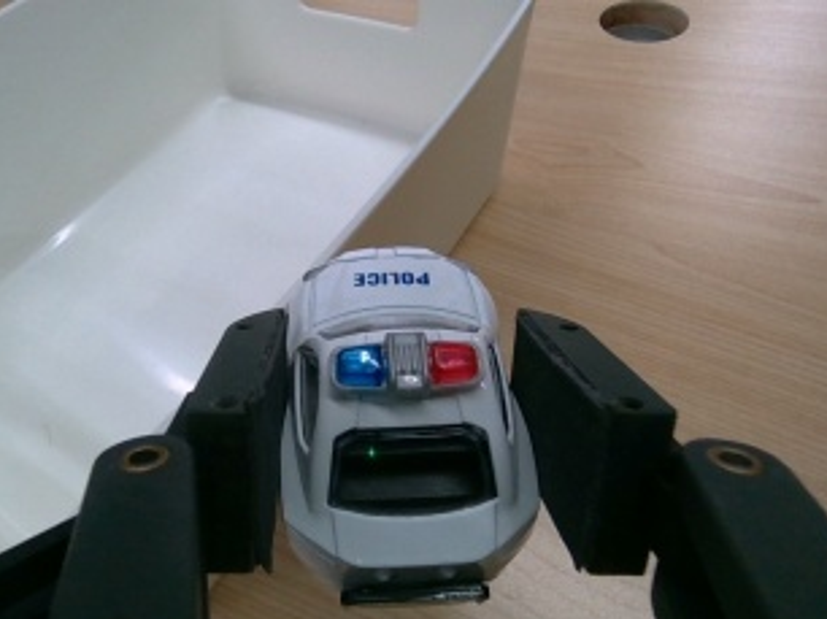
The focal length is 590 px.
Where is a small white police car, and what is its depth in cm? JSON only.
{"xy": [398, 406], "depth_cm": 7.8}
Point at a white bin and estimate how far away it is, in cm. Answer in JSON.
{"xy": [90, 204], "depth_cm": 30.3}
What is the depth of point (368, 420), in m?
0.077
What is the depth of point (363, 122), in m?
0.315
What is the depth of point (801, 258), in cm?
23.4
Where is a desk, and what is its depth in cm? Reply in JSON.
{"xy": [752, 204], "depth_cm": 25.4}
